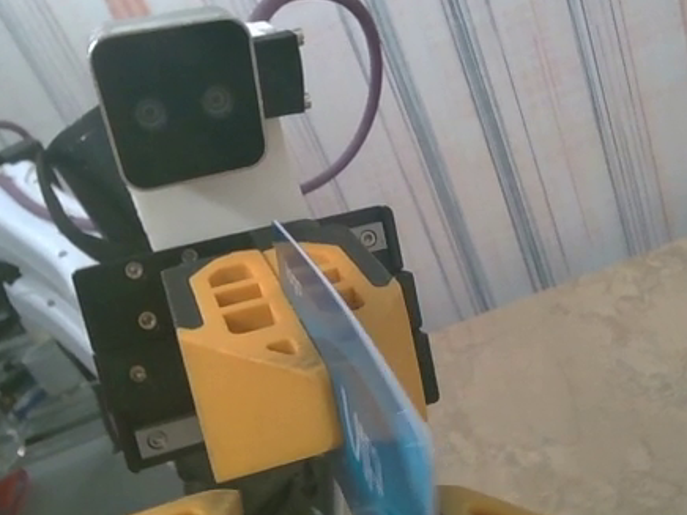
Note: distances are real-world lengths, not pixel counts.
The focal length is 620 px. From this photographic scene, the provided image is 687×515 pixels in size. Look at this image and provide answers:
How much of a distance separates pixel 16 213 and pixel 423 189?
431mm

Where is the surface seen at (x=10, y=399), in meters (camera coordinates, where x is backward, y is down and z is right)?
(-0.995, 0.234, -0.550)

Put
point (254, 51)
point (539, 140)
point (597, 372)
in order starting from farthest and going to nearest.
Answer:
point (539, 140) → point (597, 372) → point (254, 51)

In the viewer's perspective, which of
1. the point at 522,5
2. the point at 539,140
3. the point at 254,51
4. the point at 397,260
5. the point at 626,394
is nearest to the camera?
the point at 254,51

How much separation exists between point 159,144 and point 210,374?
78mm

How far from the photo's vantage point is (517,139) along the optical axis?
0.685 m

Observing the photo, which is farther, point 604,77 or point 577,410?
point 604,77

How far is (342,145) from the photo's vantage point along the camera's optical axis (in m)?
0.682

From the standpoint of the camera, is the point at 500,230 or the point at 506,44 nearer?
the point at 506,44

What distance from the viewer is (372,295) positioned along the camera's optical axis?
138 millimetres

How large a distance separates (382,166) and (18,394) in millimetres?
736

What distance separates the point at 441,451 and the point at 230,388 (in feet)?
1.447

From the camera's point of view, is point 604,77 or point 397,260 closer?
point 397,260

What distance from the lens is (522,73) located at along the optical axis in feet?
2.158

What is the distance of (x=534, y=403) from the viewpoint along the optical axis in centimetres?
53.1

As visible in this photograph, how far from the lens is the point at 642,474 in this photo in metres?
0.427

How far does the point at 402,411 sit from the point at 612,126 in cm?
68.9

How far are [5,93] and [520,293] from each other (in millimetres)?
622

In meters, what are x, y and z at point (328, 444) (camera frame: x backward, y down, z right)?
(-0.113, 0.035, -0.003)

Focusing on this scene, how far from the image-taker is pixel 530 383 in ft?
1.832

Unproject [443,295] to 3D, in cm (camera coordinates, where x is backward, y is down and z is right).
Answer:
(-75.4, 4.6, 12.1)

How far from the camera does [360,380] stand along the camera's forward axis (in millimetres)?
89

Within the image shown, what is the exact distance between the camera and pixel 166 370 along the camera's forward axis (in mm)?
183
